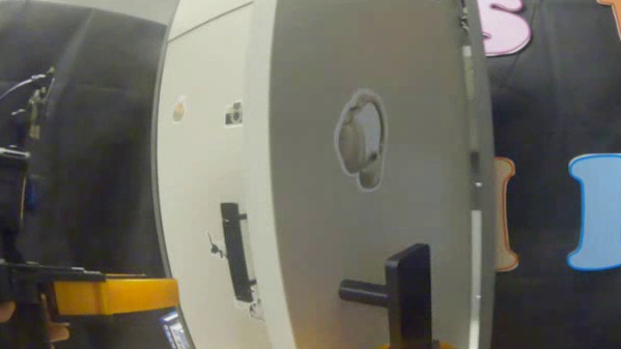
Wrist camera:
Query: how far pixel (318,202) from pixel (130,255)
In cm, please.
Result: 61.8cm
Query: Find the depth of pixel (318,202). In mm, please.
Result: 125mm
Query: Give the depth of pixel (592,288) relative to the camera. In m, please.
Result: 0.308m
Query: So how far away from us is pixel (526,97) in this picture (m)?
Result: 0.391m
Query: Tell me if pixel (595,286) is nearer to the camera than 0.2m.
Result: no
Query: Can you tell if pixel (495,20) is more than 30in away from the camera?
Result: no
